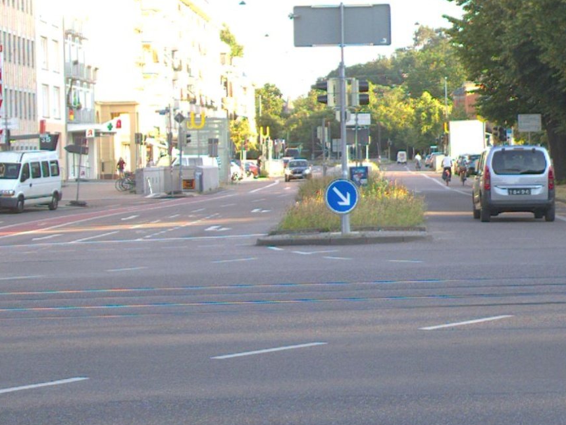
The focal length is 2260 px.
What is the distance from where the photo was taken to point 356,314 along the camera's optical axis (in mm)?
21822

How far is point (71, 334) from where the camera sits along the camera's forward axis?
20.0m

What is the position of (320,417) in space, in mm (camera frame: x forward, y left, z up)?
(13783, -229, -1242)

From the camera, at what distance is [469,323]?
20.2 meters

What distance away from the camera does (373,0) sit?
46.0 m

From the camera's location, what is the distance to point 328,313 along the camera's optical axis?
72.0 ft

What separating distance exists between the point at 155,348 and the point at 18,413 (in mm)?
4204

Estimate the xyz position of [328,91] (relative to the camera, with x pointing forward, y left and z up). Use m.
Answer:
(41.78, -0.83, 2.23)

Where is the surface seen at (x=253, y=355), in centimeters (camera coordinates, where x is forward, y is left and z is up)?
(1780, 23, -112)

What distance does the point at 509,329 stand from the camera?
19734mm

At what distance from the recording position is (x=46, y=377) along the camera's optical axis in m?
16.4

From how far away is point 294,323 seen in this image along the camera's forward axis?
67.5 feet

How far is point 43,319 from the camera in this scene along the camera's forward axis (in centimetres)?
2216

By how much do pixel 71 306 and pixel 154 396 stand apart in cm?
941
